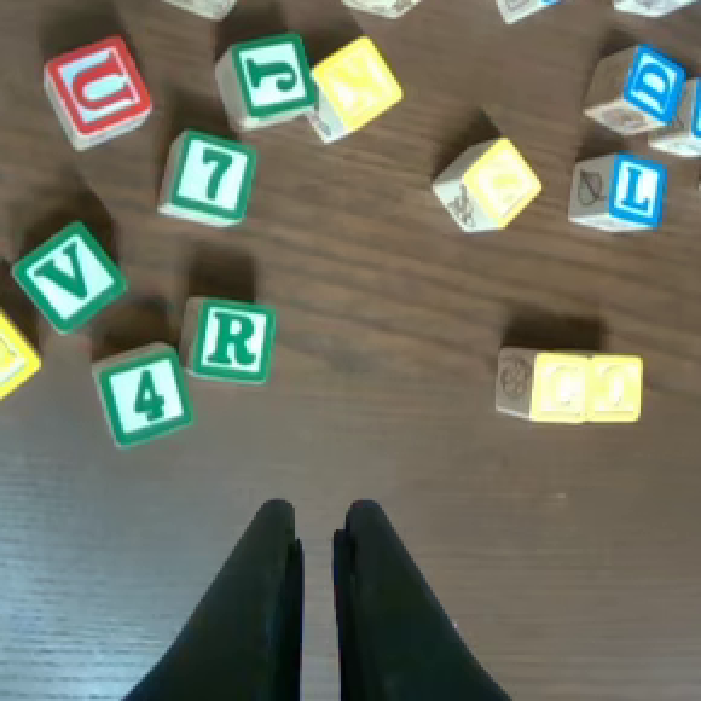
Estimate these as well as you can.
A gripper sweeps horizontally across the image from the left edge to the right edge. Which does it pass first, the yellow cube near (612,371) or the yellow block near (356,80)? the yellow block
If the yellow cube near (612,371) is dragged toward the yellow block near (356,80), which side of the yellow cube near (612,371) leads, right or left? left
